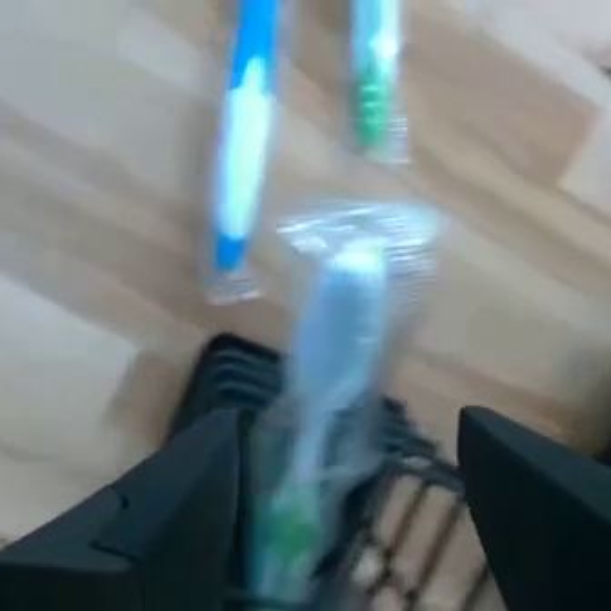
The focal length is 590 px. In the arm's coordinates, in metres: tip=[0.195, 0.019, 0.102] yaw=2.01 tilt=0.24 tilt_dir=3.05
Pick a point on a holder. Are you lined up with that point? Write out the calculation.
Holder: at (239, 371)
Going straight down, the gripper lands at: (292, 330)
Error right in the picture ~ -0.020 m
Error up in the picture ~ -0.013 m
Picture right, in the arm's axes = (cos(yaw), sin(yaw)) = (cos(2.01), sin(2.01)) = (-0.425, 0.905)
Picture up, in the arm's axes = (-sin(yaw), cos(yaw)) = (-0.905, -0.425)
Move = error right * picture right + error up * picture up = -0.020 * (-0.425, 0.905) + (-0.013) * (-0.905, -0.425) = (0.020, -0.013) m
Target = tip + move = (0.195, 0.019) + (0.020, -0.013) = (0.215, 0.006) m
Length of the move = sqrt(0.020**2 + (-0.013)**2) = 0.024 m
Lined up (within 0.02 m)? 0.024 >= 0.02, so no
